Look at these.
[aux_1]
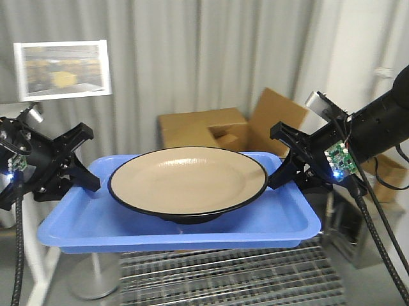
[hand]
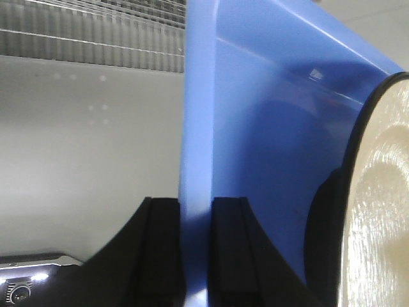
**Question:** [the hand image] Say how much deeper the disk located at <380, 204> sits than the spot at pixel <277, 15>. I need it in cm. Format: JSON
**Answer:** {"value_cm": 6.4}

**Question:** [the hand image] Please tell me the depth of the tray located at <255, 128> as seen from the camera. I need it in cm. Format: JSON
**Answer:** {"value_cm": 20.8}

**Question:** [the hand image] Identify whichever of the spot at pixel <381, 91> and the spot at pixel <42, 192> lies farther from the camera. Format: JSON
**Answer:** {"value": "spot at pixel <42, 192>"}

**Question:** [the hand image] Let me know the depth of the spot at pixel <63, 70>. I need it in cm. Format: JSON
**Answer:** {"value_cm": 104.6}

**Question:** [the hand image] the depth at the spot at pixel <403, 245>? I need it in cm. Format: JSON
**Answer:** {"value_cm": 24.0}

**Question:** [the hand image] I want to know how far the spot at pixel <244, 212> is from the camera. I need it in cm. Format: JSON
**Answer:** {"value_cm": 10.2}

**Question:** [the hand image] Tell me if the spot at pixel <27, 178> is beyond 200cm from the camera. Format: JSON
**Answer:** {"value": false}

